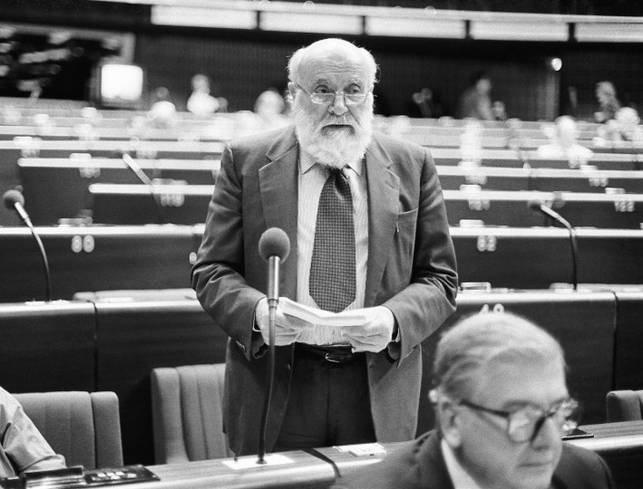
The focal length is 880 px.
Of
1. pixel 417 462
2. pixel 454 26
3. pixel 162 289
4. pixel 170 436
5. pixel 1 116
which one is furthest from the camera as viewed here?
pixel 454 26

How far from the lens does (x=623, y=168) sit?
24.2 ft

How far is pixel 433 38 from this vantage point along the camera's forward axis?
527 inches

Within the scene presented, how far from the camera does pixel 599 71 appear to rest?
13.4 m

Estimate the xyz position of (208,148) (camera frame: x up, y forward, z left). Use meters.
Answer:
(0.76, 6.99, 0.90)

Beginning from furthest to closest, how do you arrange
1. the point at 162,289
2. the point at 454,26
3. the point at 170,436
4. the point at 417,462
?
the point at 454,26 → the point at 162,289 → the point at 170,436 → the point at 417,462

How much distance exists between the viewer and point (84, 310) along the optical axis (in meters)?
2.55

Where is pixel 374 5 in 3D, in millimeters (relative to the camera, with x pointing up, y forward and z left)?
(3707, 13711, -816)

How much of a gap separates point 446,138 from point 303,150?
23.8ft

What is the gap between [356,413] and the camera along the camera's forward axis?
1772 millimetres

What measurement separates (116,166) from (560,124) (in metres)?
4.29

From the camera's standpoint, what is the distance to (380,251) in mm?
1781

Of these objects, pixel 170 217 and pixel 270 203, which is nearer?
pixel 270 203

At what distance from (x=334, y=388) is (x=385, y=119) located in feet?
27.1

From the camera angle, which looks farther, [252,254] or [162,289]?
[162,289]

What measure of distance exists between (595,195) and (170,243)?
3.28 meters

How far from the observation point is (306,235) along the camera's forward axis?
1820 mm

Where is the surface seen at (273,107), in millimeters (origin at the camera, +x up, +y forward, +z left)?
(1289, 8289, 451)

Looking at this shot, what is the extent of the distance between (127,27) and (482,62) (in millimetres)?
5785

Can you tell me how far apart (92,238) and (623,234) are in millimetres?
2532

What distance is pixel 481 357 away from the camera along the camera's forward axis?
2.95 feet

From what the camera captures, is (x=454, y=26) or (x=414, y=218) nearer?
(x=414, y=218)

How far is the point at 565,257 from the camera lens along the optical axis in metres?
4.10
